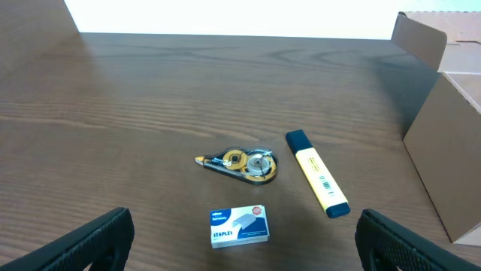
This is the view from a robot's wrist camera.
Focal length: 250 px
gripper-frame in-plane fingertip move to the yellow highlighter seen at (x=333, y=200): Right by 9 cm, down by 9 cm.
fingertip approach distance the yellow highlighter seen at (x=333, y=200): 12 cm.
